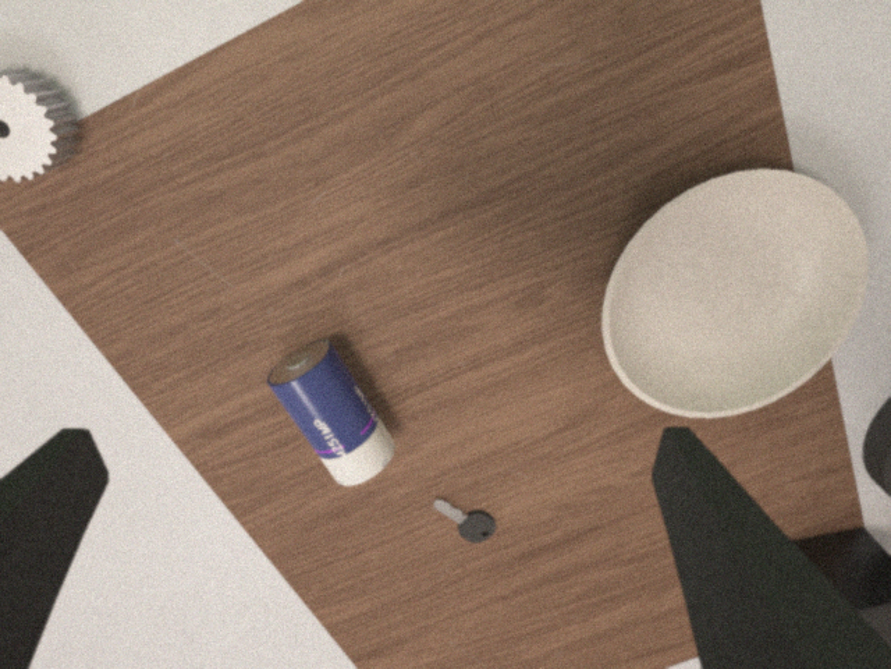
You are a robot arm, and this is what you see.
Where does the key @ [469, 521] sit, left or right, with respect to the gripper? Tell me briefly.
Going by the photo, right.
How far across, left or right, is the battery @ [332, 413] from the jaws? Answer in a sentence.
It's 4.0 cm to the left.
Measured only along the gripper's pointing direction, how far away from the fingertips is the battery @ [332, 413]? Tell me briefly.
13.9 cm in the pointing direction.
